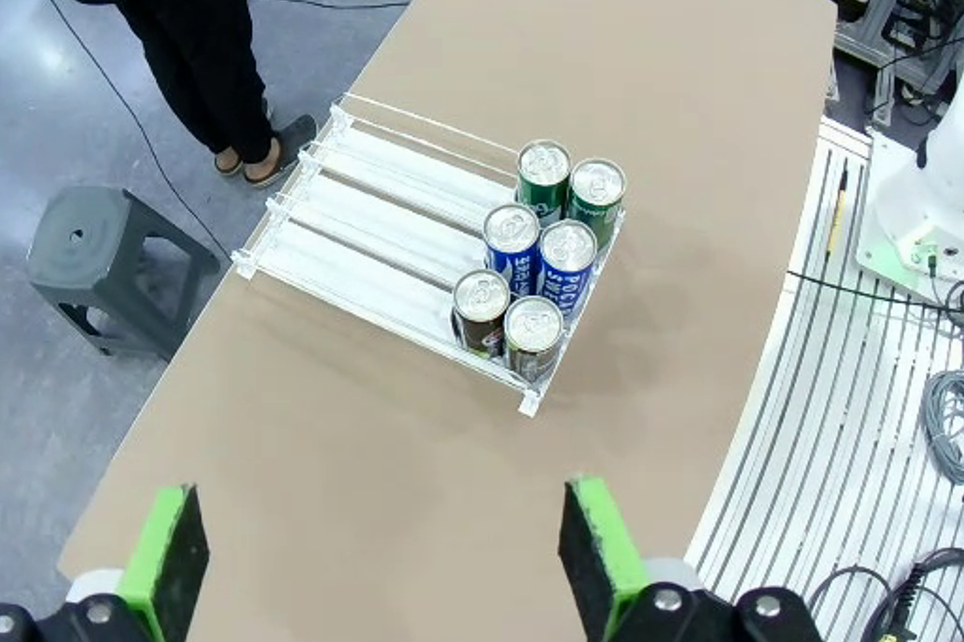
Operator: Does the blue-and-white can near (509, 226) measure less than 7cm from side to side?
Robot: Yes
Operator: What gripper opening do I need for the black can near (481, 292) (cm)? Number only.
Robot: 4.5
